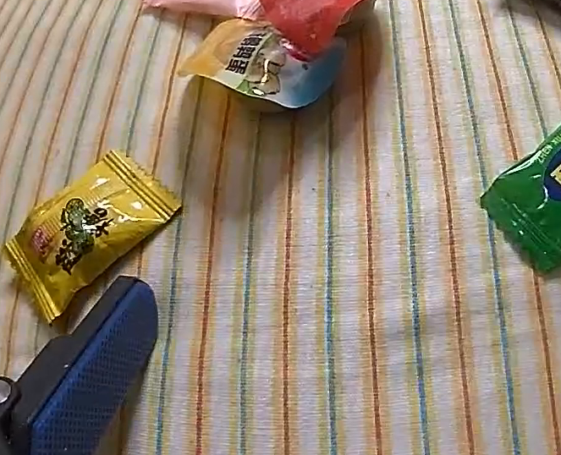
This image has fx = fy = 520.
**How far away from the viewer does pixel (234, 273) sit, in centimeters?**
Maybe 12.2 cm.

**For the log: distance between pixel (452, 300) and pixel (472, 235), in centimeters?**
My estimate is 1.7 cm.

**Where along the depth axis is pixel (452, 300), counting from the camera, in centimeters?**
Looks like 11.0 cm.

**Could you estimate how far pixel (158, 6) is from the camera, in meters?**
0.160 m, roughly.

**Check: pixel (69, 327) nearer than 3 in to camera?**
No

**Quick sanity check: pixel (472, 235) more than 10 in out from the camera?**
No

